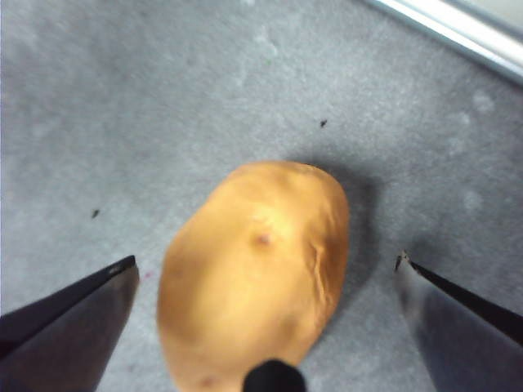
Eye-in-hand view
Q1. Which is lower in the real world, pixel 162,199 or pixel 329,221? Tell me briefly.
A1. The one that's lower is pixel 162,199.

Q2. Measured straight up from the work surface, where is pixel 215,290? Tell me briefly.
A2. Measured up from the work surface, pixel 215,290 is at 5.8 cm.

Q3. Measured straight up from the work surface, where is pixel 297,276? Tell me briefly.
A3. Measured up from the work surface, pixel 297,276 is at 5.5 cm.

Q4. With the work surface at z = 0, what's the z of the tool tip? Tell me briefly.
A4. To bring its tips level with the work surface, the hand must descend 3.5 cm.

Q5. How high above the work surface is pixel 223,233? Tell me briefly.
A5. Relative to the work surface, the height of pixel 223,233 is 5.6 cm.

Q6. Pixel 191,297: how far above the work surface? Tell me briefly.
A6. Relative to the work surface, the height of pixel 191,297 is 5.8 cm.

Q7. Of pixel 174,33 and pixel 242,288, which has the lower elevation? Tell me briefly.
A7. Of pixel 174,33 and pixel 242,288, pixel 174,33 is lower.

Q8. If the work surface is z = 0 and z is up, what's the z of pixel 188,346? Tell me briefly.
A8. Measured up from the work surface, pixel 188,346 is at 5.7 cm.

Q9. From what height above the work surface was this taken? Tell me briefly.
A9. The camera is 16.9 cm above the work surface.

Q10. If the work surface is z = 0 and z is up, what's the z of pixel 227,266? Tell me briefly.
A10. Pixel 227,266 is 5.8 cm above the work surface.

